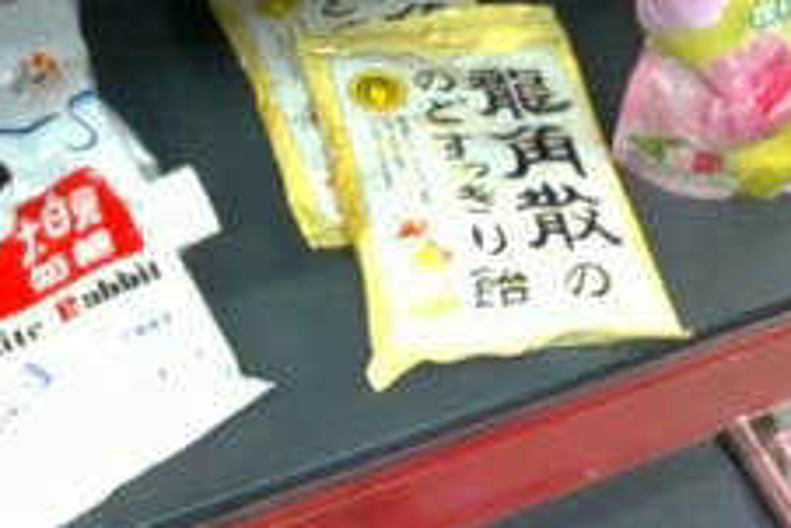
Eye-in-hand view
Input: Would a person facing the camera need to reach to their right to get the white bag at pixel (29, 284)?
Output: Yes
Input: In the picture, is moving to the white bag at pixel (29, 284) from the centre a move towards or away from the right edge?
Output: Away from
